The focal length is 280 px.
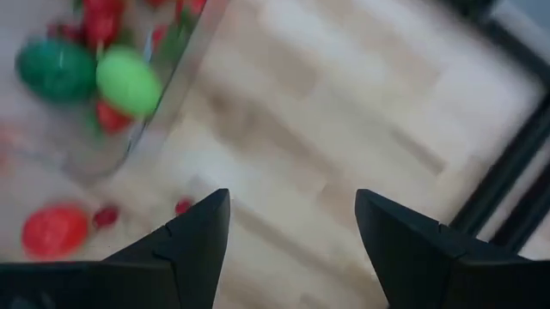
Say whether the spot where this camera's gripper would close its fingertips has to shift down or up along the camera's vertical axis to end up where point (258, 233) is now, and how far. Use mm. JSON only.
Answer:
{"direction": "down", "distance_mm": 73}

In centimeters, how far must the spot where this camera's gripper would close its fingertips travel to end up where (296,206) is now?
21.8

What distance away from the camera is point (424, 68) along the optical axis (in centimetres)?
32.0

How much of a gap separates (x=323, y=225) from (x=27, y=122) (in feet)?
1.131

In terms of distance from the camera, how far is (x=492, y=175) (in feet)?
1.064

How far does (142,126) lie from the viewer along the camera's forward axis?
0.306 metres

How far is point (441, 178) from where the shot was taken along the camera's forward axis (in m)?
0.330

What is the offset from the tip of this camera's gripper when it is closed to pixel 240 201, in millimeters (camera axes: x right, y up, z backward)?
(-49, -35, -209)

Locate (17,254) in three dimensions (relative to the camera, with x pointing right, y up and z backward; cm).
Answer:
(-28.3, -11.2, -30.6)

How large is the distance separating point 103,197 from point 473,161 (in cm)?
42.9

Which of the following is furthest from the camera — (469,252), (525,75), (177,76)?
(525,75)

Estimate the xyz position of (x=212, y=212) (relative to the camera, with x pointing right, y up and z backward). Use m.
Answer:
(-0.018, -0.017, -0.082)

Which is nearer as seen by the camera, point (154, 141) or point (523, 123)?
point (154, 141)

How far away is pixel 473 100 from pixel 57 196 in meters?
0.485

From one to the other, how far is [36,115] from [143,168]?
12.5cm

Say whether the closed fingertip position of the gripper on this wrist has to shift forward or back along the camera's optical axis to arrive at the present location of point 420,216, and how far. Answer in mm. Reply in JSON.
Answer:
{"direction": "back", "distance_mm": 27}

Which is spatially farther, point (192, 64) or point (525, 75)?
point (525, 75)

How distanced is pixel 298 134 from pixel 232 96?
0.085 m

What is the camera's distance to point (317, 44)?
31.1cm

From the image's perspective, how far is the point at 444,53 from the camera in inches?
12.59

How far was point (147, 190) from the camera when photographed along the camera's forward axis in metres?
0.311

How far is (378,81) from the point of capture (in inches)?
12.52

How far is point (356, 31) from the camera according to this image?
12.31 inches

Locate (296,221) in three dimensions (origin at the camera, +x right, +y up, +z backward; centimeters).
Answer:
(2.6, -7.8, -32.3)

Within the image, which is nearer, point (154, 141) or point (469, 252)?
point (469, 252)

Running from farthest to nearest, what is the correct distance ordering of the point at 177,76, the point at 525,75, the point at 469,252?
1. the point at 525,75
2. the point at 177,76
3. the point at 469,252

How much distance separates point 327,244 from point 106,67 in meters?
0.295
